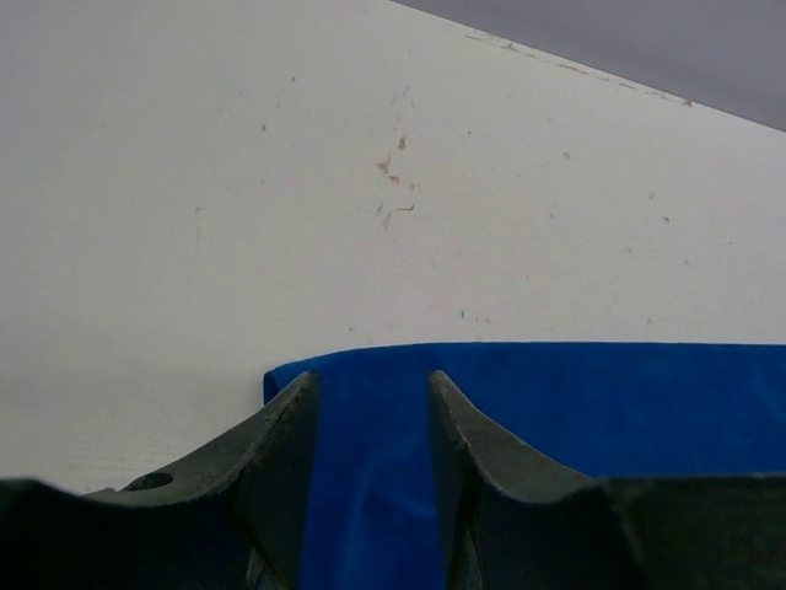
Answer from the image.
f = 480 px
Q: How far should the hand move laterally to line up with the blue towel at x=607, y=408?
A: right: 14.4 centimeters
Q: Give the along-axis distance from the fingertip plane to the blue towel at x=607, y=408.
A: 7.3 centimeters
